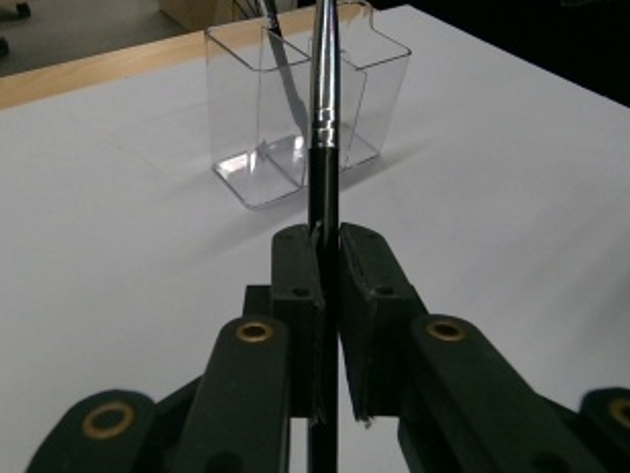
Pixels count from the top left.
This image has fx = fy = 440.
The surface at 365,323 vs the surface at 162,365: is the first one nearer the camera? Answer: yes
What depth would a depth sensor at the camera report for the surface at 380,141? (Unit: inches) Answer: I'd say 13.5 inches.
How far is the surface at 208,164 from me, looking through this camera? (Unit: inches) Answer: It's roughly 12.8 inches from the lens.
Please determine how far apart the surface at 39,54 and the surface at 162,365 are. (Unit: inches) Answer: Around 69.4 inches.
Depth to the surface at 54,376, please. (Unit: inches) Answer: That's 8.0 inches.
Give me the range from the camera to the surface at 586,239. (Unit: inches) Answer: 12.7 inches.
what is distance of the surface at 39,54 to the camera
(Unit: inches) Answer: Maybe 59.8 inches.
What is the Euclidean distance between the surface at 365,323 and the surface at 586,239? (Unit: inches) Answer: They're about 12.0 inches apart.
